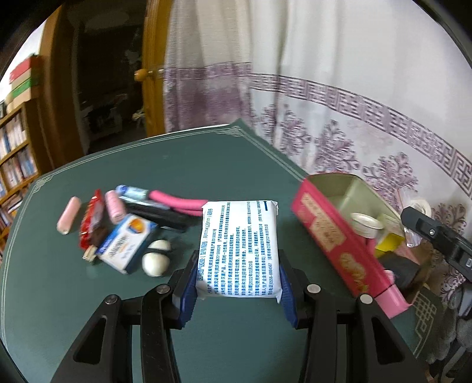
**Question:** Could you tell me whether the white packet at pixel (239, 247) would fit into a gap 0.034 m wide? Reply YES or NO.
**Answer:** NO

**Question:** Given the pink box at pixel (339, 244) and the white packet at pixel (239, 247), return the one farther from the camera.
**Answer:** the pink box

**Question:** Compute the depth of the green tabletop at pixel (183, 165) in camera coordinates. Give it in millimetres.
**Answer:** around 383 mm

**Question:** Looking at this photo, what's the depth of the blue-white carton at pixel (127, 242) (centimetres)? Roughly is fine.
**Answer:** around 21 cm

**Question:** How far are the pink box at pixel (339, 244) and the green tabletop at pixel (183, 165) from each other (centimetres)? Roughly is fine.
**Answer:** around 34 cm

